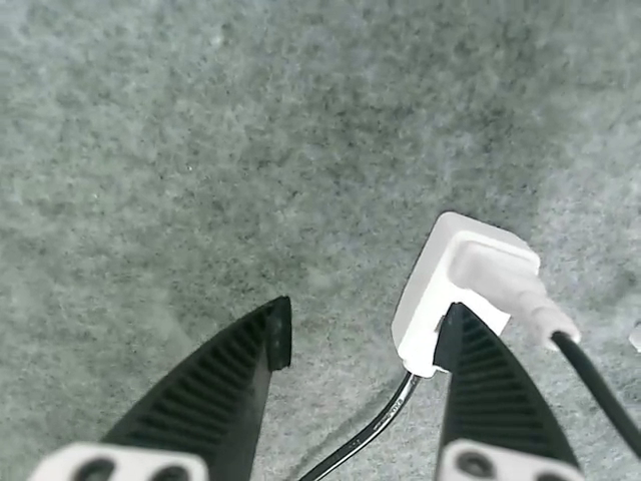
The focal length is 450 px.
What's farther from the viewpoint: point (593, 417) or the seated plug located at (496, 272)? Point (593, 417) is the more distant one.
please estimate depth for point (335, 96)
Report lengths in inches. About 5.4 in.
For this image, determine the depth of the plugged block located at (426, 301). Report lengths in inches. 5.5 in.
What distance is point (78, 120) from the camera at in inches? Maybe 5.5 in.
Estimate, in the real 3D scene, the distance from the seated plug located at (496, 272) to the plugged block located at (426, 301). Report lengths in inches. It's about 1.0 in.
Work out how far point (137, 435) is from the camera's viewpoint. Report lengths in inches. Maybe 3.1 in.
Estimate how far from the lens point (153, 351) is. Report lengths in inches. 6.8 in.
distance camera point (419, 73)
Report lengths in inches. It's 5.3 in away.
